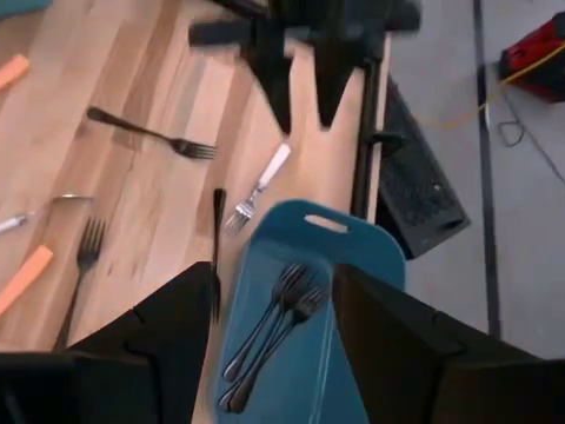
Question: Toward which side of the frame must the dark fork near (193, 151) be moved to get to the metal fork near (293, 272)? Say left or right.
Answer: right

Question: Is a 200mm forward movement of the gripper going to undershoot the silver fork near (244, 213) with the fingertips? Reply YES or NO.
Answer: YES

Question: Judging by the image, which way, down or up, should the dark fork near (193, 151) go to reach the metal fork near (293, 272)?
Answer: down

